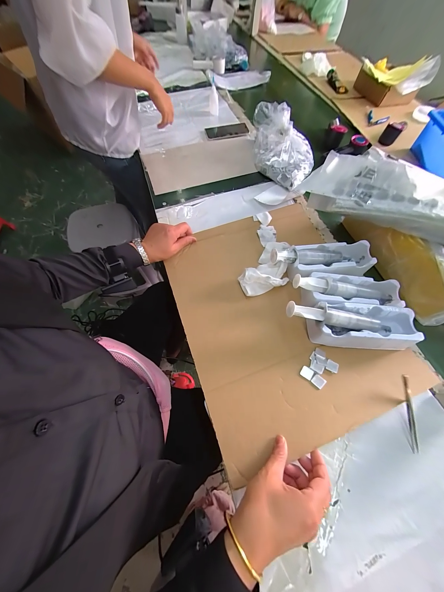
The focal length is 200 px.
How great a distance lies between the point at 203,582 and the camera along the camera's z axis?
0.693ft

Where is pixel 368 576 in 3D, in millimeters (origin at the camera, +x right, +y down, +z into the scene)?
(205, 393, 284)

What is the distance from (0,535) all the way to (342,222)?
0.768 metres

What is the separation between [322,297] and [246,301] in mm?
158

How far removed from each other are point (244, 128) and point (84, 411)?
95.8 centimetres

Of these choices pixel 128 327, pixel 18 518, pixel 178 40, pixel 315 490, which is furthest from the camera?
pixel 178 40

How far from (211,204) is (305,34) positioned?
5.418ft

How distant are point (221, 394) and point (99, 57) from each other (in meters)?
0.757

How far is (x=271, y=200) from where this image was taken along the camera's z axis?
0.589 metres

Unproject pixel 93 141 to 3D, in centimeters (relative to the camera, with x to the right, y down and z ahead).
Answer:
(-40.5, -48.8, 63.9)

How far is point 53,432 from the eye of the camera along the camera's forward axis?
0.553 ft

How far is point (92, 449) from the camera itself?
7.15 inches

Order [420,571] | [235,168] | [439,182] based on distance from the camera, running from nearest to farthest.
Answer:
[420,571] < [439,182] < [235,168]

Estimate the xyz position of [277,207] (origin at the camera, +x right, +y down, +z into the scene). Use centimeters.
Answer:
(15.7, -24.9, 56.8)

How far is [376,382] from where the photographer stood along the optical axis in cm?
37.0

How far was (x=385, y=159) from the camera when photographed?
45.1 centimetres

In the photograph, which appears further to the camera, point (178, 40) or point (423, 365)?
point (178, 40)

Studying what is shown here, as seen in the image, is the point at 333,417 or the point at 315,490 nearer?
the point at 315,490

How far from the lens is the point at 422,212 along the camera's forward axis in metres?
0.409

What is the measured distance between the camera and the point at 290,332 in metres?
0.432

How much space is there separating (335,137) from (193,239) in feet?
2.166

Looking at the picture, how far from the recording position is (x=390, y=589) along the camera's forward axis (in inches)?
11.00

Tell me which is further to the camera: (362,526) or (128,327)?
(128,327)
